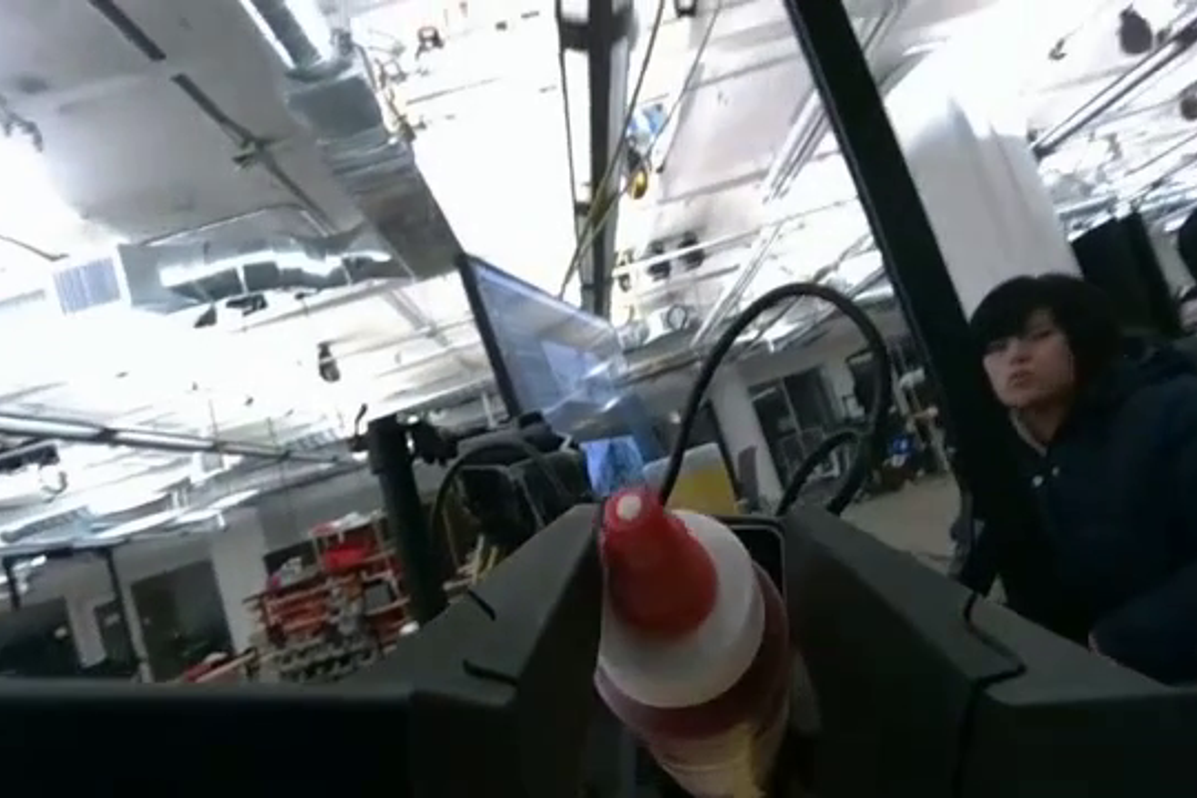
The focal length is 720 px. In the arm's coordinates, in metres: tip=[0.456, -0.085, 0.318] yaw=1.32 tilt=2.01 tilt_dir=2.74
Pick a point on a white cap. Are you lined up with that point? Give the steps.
White cap: at (732, 612)
Where the gripper would land, going straight down: (745, 664)
Error right in the picture ≈ 0.000 m
Error up in the picture ≈ -0.009 m, after correcting for the viewing angle (in raw pixels, the point is above the landing spot)
Picture right, in the arm's axes = (cos(yaw), sin(yaw)) = (cos(1.32), sin(1.32)) = (0.248, 0.969)
Picture up, in the arm's axes = (-sin(yaw), cos(yaw)) = (-0.969, 0.248)
Move = error right · picture right + error up · picture up = 0.000 · (0.248, 0.969) + (-0.009) · (-0.969, 0.248) = (0.009, -0.002) m
Target = tip + move = (0.456, -0.085) + (0.009, -0.002) = (0.465, -0.087) m
Distance to move = √(0.009² + (-0.002)²) = 0.009 m
Lined up (within 0.02 m)? 0.009 < 0.02, so yes
